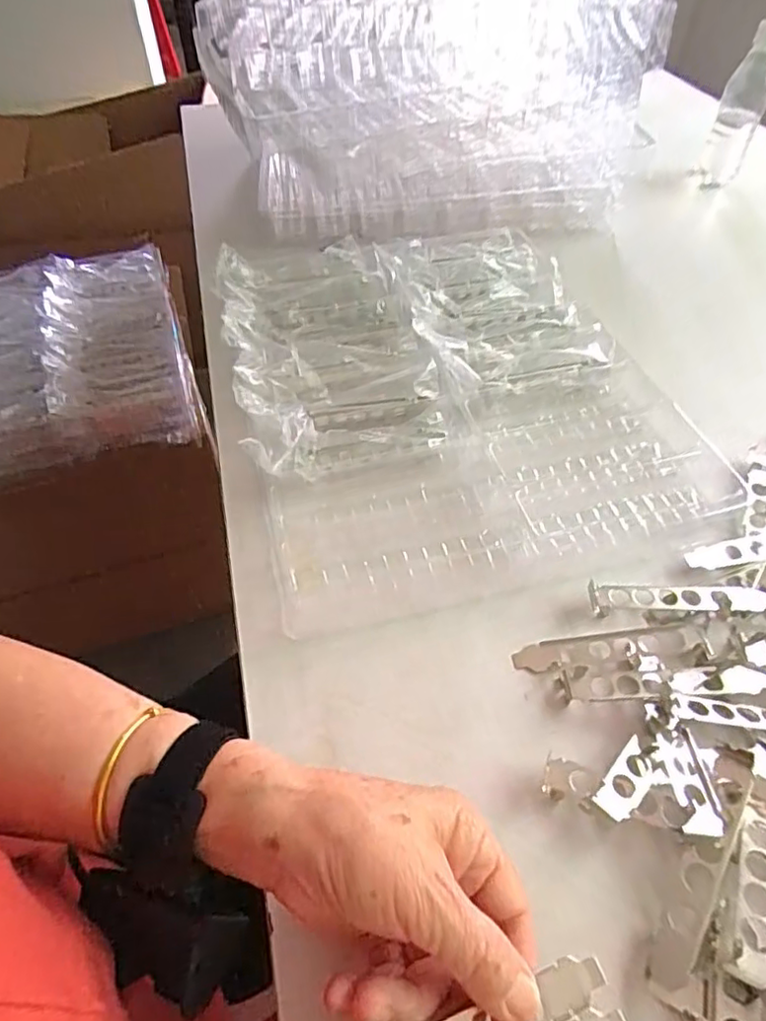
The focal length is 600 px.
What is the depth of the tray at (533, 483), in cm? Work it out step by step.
Endpoints: (278, 589), (707, 440)
True size: about 35.0 cm
Size in pixels = sqrt((707 - 278)^2 + (589 - 440)^2) = 454 px
Distance = focal length * true size / size in pixels = 600 * 35.0 / 454 = 46.3 cm
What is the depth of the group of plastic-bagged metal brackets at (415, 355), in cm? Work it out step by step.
Endpoints: (232, 365), (611, 342)
True size: about 36.1 cm
Size in pixels = sqrt((611 - 232)^2 + (365 - 342)^2) = 380 px
Distance = focal length * true size / size in pixels = 600 * 36.1 / 380 = 57.0 cm
